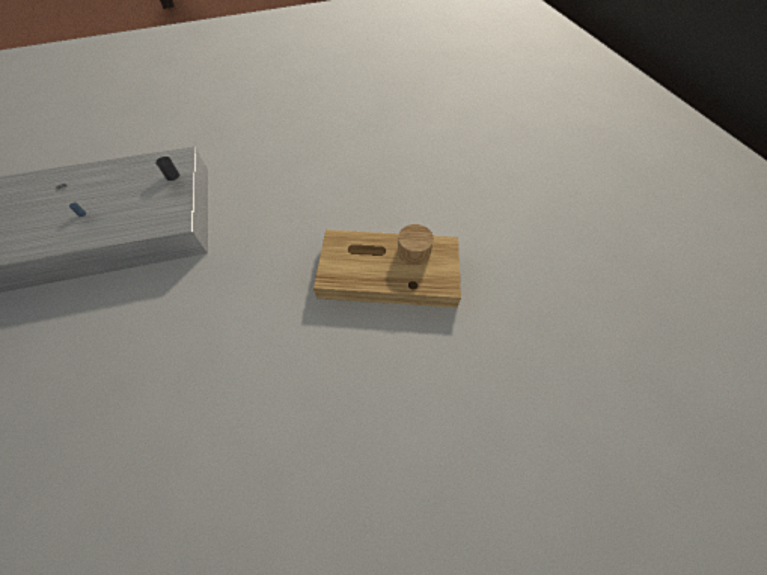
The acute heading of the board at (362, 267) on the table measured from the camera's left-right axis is 4 degrees.
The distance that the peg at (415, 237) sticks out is 0.020 meters.
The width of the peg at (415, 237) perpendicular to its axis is 0.031 meters.
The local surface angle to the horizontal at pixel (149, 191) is 0 degrees.
